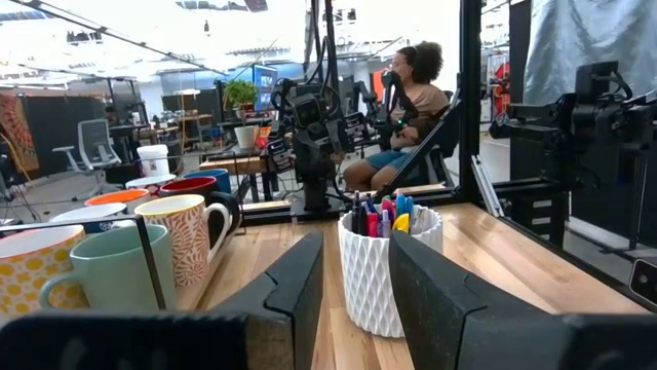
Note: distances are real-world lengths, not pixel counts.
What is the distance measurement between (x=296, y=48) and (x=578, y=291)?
4709 millimetres

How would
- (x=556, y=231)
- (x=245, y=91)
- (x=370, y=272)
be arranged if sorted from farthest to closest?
(x=245, y=91)
(x=556, y=231)
(x=370, y=272)

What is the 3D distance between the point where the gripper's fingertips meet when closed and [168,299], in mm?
321

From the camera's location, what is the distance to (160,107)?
459.8 centimetres

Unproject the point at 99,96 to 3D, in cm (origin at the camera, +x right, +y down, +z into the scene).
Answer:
(-312.4, -123.6, 443.5)

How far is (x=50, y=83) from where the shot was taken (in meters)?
4.381

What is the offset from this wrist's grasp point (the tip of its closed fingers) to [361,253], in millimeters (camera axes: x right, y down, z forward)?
(22, 49, 240)

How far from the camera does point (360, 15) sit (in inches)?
166.64

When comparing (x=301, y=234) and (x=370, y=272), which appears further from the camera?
(x=301, y=234)

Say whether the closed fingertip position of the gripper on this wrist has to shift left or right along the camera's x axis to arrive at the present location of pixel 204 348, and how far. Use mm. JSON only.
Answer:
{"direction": "left", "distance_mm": 24}

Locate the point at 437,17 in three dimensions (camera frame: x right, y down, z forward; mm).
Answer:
(1374, -2179, 4240)

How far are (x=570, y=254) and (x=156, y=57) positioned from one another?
5144 mm

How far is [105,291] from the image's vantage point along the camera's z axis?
311 millimetres

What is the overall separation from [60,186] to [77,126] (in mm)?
852

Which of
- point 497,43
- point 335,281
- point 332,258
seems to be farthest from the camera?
point 497,43

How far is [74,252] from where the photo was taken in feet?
1.042

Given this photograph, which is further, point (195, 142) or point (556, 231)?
point (195, 142)

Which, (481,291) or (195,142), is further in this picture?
(195,142)

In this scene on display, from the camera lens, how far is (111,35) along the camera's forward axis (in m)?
4.317

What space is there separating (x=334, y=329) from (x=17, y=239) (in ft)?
1.138

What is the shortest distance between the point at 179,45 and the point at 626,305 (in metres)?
5.128

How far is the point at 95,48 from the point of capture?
4.354m

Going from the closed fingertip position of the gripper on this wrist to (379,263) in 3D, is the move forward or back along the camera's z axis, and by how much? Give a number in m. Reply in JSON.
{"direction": "forward", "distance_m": 0.230}

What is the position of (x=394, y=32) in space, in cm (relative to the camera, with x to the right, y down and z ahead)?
(82.8, -201.4, 429.1)

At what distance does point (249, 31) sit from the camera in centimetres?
446.4

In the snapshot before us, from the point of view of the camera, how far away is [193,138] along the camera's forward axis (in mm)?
4501

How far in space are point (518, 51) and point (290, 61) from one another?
296.3cm
